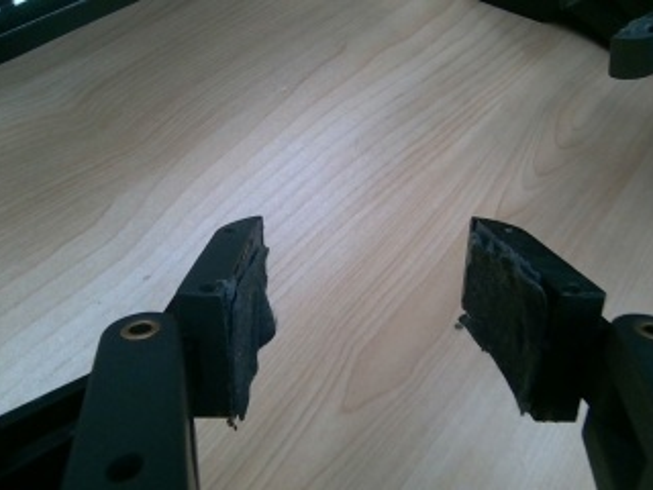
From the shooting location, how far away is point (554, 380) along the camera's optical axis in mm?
76

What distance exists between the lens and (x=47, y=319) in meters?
0.16

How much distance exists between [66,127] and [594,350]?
0.21m

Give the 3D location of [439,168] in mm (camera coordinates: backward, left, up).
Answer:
(-237, -61, 41)

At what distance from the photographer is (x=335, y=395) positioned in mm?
181

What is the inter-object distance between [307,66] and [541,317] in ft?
0.67

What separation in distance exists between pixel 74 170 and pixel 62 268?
0.04m

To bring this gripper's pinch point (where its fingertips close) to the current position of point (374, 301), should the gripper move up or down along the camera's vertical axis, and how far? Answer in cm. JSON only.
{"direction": "down", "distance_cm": 2.3}

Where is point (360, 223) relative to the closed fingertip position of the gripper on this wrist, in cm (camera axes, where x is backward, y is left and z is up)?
(-10.1, -0.7, 1.2)

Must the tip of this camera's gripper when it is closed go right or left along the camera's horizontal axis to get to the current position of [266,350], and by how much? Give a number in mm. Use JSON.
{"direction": "left", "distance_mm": 33}

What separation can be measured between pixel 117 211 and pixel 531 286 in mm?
165

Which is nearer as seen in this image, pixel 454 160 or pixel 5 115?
pixel 5 115

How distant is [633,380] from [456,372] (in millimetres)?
143

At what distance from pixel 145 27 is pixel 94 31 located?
24 mm

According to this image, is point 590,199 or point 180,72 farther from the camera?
point 590,199

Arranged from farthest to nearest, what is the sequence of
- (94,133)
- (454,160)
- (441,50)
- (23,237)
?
1. (441,50)
2. (454,160)
3. (94,133)
4. (23,237)

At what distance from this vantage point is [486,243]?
9.6 cm

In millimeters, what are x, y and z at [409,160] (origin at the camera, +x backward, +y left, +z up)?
(-234, -44, 45)

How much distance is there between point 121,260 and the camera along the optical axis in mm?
179

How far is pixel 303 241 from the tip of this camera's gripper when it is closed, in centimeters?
9.2

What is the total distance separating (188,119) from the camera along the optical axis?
210 mm

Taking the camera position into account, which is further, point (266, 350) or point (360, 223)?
point (360, 223)

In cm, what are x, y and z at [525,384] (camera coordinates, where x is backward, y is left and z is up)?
(-7.9, -3.6, -2.5)

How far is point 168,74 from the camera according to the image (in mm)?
216

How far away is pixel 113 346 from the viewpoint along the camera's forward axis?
0.07 meters

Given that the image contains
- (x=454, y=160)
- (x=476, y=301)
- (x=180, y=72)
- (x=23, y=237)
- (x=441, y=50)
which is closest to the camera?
(x=476, y=301)

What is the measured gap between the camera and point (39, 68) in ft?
0.66
